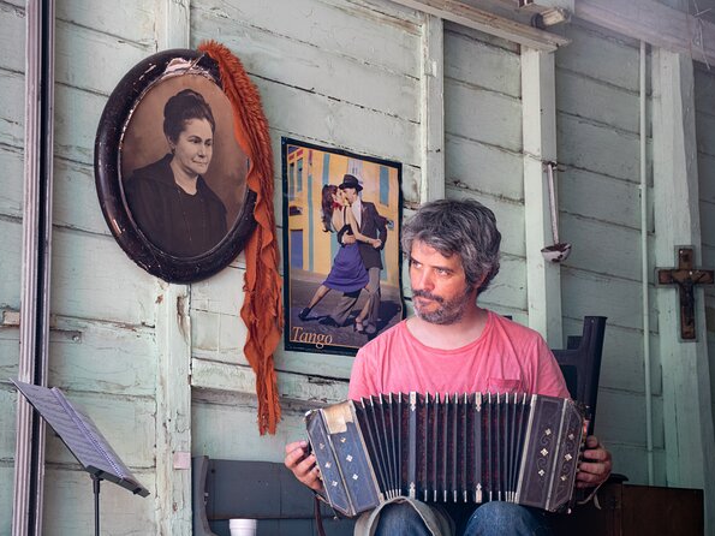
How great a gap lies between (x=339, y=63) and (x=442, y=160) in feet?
1.80

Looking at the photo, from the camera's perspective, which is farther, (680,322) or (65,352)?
(680,322)

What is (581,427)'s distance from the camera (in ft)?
11.2

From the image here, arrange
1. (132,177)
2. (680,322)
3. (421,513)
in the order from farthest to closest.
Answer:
1. (680,322)
2. (132,177)
3. (421,513)

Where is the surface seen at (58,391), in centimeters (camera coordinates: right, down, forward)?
(-77, 32, 335)

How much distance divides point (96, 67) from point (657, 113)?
2732 mm

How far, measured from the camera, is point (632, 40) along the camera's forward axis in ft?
18.5

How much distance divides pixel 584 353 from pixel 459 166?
859 millimetres

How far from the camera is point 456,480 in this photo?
11.0 ft

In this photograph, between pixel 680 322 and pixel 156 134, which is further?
pixel 680 322

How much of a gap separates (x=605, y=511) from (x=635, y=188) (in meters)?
1.72

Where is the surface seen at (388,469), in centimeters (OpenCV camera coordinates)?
(8, 52, 335)

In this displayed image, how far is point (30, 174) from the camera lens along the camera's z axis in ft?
11.7

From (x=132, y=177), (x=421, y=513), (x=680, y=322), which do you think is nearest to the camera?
(x=421, y=513)

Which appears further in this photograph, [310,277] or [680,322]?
[680,322]

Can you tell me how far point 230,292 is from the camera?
161 inches

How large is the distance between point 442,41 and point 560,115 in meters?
0.70

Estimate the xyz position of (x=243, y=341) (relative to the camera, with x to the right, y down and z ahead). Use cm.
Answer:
(-36, 23, 409)

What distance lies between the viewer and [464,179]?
491 cm

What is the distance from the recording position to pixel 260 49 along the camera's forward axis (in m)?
4.29

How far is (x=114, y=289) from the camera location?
380cm

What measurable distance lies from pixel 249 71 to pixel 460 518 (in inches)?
65.0

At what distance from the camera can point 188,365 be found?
12.9 feet
